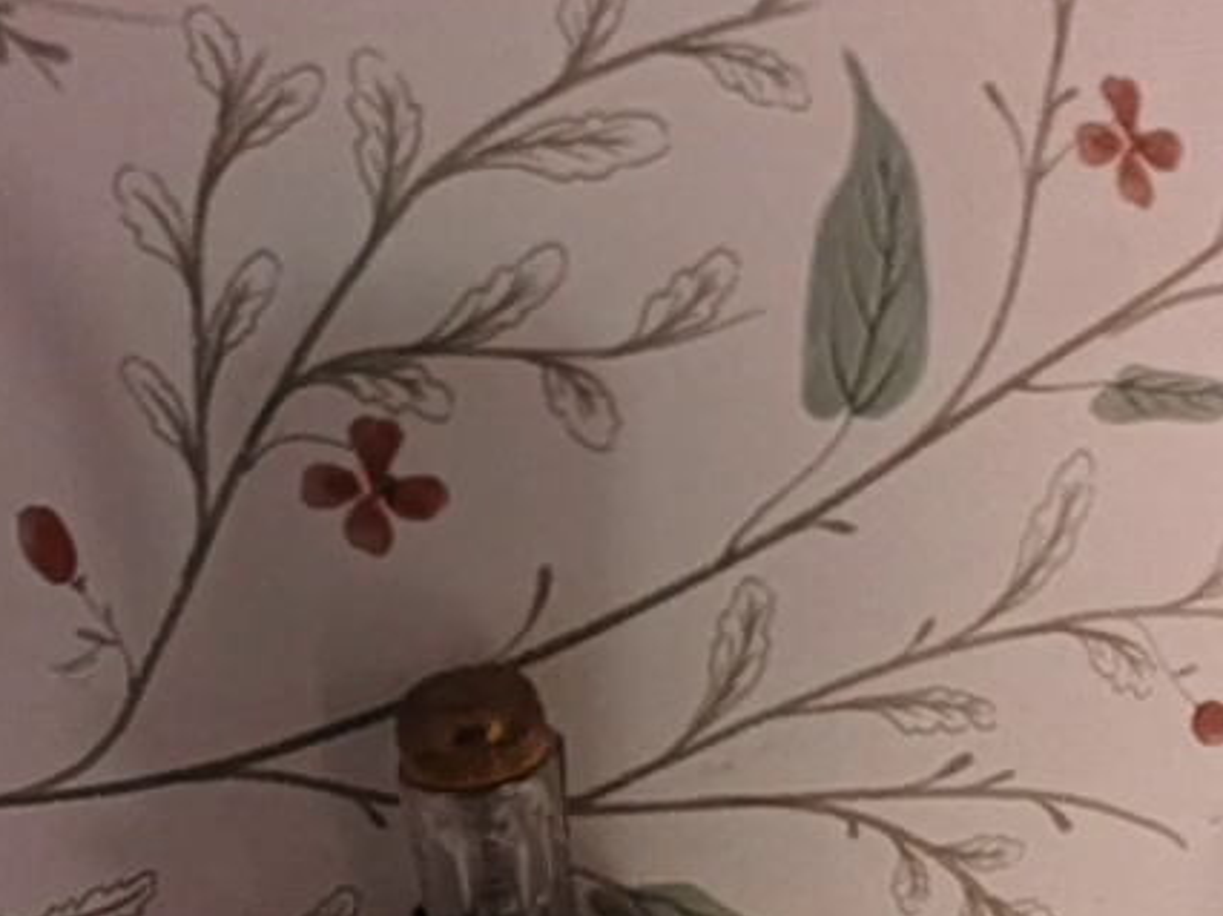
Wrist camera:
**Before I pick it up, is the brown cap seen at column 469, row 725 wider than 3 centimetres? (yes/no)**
no

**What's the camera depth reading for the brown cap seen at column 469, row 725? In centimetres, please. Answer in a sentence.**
The camera is 9 centimetres from the brown cap seen at column 469, row 725.

